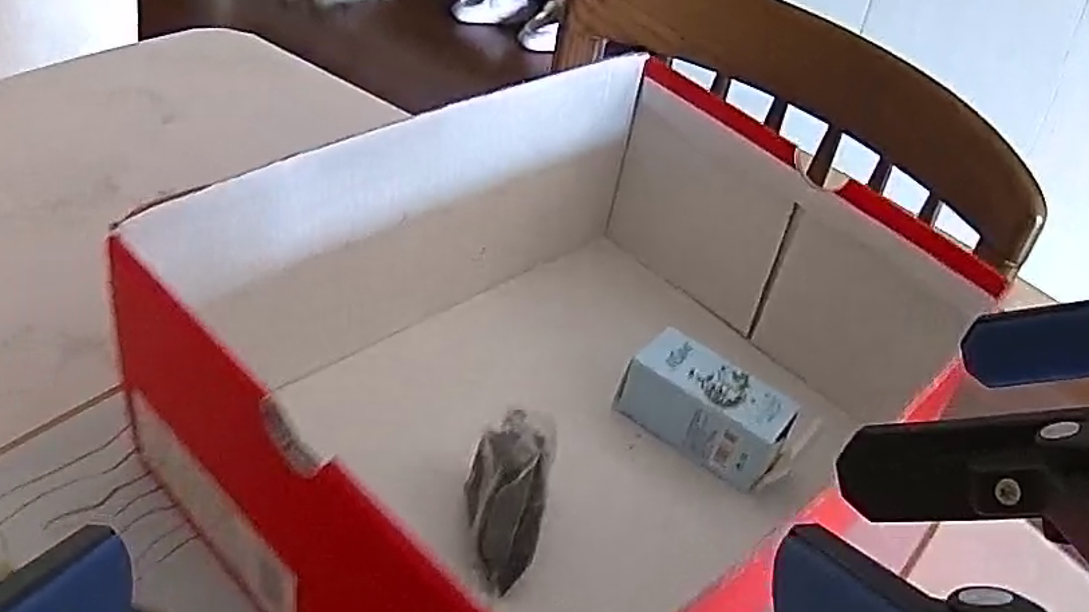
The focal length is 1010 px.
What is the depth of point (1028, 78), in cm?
165.2
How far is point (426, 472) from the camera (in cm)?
39.7
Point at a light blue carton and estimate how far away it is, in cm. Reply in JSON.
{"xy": [713, 405], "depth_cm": 39.8}
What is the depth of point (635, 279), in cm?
51.2
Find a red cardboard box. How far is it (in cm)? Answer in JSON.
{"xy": [358, 583], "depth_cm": 26.2}
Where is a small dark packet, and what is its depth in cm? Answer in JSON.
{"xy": [506, 500], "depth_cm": 34.5}
